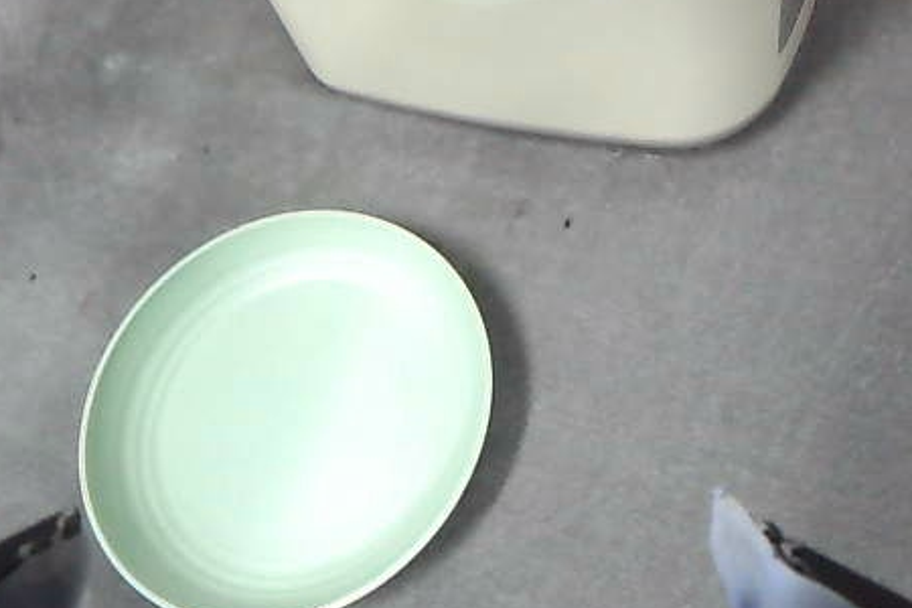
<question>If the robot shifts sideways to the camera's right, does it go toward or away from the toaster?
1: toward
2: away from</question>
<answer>1: toward</answer>
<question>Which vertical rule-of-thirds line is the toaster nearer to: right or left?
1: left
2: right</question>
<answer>2: right</answer>
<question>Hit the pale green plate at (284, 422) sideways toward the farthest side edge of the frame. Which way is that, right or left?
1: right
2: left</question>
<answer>1: right</answer>
